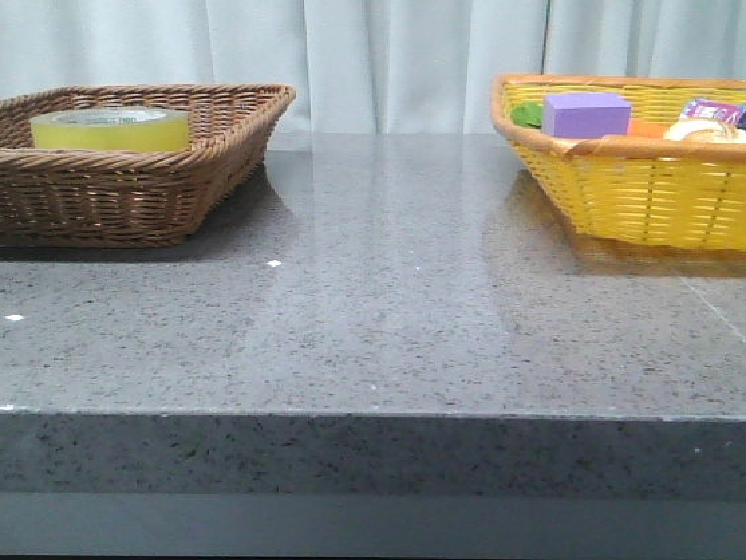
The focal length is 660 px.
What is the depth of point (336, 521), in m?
0.29
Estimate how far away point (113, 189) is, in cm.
37.5
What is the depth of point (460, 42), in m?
0.82
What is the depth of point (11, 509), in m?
0.29
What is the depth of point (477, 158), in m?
0.84
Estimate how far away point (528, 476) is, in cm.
26.0
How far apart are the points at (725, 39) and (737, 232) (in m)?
0.57
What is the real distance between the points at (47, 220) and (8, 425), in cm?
18.8
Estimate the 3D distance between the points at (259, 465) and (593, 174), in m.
0.23
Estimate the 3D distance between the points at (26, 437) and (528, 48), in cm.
71.4
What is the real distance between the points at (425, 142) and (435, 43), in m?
0.12
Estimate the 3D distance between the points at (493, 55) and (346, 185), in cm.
24.0
